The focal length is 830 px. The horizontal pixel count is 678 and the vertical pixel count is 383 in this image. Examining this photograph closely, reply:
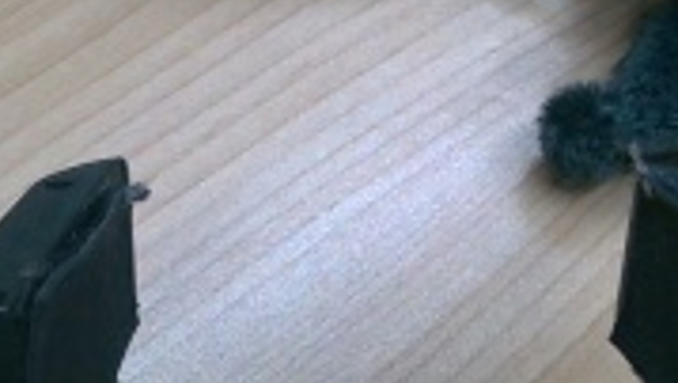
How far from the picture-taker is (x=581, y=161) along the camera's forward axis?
143 mm

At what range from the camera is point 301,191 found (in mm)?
151

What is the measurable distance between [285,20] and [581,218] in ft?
0.239

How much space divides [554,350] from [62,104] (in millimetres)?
103

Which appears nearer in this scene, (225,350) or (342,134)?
(225,350)

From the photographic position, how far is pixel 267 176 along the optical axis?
0.153 metres

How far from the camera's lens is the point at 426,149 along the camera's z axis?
0.157 m

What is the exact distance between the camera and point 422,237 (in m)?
0.147

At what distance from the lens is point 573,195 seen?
152 mm

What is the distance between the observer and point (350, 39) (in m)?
0.172

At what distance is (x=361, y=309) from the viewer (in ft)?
0.456

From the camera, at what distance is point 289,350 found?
0.134 metres

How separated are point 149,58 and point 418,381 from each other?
3.35 inches

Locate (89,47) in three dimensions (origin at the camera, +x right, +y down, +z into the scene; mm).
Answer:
(-52, -30, 169)

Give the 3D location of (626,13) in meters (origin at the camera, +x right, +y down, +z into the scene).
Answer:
(0.061, -0.038, 0.178)

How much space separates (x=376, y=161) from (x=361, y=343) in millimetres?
36

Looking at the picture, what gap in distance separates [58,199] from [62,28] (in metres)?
0.097

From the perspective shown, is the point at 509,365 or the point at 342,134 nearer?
the point at 509,365

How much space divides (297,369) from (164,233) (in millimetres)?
35

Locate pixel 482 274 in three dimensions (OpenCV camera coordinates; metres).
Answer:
(0.025, 0.014, 0.143)
